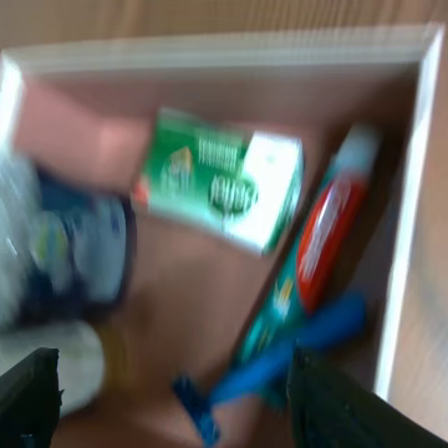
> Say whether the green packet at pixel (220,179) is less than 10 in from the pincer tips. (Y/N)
Y
